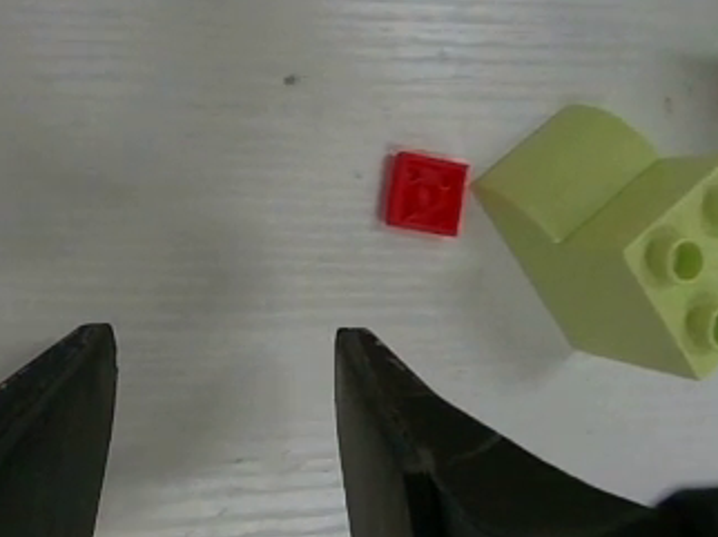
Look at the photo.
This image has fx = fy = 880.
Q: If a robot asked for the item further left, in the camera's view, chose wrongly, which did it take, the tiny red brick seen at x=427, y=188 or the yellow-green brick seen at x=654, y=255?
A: the yellow-green brick
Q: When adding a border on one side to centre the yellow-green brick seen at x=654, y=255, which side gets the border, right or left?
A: right
